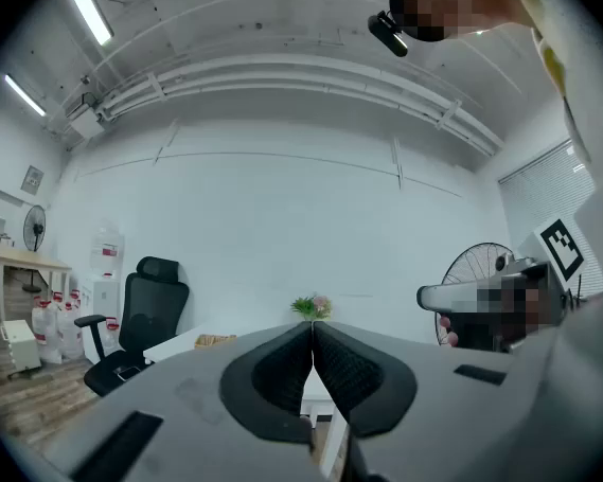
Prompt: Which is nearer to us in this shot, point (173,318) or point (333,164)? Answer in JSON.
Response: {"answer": "point (173,318)"}

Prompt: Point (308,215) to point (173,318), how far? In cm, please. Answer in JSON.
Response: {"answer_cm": 120.6}

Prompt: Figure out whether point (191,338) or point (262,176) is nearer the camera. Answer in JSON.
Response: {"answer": "point (191,338)"}

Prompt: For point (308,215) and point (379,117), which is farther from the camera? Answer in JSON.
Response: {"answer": "point (379,117)"}

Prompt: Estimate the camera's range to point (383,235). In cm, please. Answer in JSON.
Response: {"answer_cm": 115.3}

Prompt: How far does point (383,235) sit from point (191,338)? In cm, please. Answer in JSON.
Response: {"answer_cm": 142.2}

